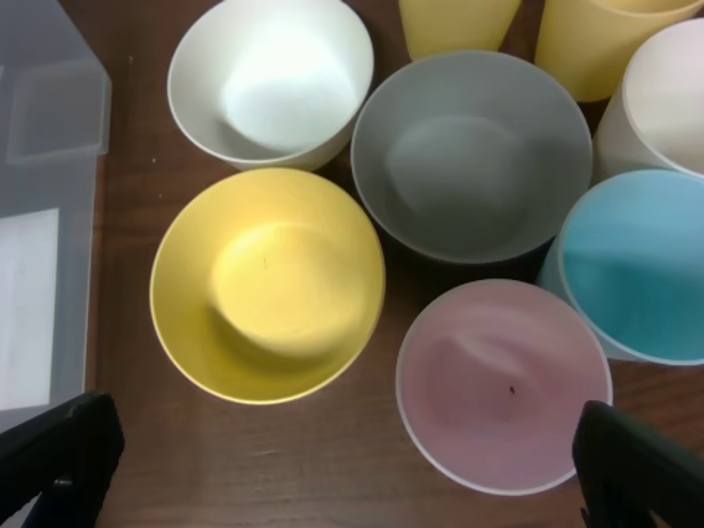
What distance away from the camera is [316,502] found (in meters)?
0.245

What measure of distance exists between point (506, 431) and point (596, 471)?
0.159m

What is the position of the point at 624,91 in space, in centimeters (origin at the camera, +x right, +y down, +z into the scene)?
(11.5, -7.3, 20.2)

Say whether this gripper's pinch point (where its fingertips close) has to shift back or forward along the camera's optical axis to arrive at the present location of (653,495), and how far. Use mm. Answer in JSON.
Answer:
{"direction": "back", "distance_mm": 22}

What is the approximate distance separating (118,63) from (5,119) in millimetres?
86

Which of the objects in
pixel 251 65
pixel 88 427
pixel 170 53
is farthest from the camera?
pixel 170 53

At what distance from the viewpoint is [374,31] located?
0.320 metres

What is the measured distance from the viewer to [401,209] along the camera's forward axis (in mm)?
280

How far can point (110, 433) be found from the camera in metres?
0.092

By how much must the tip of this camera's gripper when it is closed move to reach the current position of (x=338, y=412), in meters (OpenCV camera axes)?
(-0.005, 0.046, 0.161)

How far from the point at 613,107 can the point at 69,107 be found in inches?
13.03

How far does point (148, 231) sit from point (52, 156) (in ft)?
0.290

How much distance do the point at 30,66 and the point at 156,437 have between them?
26.8cm

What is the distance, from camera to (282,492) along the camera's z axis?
0.248 meters

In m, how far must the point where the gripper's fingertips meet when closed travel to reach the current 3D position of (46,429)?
0.051

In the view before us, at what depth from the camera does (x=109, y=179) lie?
0.311 metres

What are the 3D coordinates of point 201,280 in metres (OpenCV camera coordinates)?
(-0.085, 0.010, 0.267)

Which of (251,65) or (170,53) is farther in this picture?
(170,53)

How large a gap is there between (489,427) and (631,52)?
0.198 m

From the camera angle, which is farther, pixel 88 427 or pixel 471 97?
pixel 471 97

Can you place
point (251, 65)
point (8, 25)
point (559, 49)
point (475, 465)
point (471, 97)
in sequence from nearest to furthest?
point (475, 465) < point (8, 25) < point (559, 49) < point (471, 97) < point (251, 65)

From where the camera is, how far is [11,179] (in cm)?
31.3

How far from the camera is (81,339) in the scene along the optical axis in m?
0.279

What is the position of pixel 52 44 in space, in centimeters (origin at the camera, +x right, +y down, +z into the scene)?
(-17.2, -12.6, 26.6)

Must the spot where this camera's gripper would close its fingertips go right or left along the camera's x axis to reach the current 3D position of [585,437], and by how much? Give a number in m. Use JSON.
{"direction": "right", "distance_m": 0.048}

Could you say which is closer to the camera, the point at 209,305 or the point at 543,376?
the point at 543,376

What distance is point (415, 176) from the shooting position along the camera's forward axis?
28.7 centimetres
